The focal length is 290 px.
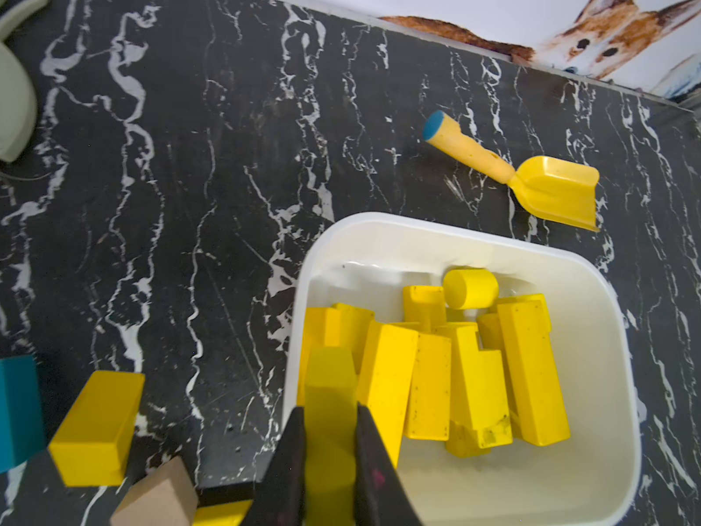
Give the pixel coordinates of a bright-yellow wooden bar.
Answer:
[329, 374]

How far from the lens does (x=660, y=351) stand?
1.106 feet

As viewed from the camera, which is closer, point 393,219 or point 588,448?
point 393,219

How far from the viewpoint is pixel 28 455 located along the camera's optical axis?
5.65 inches

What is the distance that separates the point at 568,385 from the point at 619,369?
35 mm

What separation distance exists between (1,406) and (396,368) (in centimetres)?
20.5

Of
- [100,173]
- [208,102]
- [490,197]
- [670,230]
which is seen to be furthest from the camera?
[670,230]

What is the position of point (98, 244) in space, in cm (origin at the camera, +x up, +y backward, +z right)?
(1.1, -17.9, -16.3)

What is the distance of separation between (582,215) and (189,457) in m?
0.383

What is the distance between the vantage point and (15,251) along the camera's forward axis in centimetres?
16.4

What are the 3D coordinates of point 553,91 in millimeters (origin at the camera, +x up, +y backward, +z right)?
(188, -356, 235)

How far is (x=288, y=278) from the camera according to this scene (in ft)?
0.714

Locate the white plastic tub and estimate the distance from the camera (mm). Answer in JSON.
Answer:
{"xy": [419, 227], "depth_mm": 182}

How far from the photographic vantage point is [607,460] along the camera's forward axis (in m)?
0.213

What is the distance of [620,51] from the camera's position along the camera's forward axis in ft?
1.258

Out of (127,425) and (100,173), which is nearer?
(127,425)

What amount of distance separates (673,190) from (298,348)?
0.520 metres

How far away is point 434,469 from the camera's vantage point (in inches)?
8.75

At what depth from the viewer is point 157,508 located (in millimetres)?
146
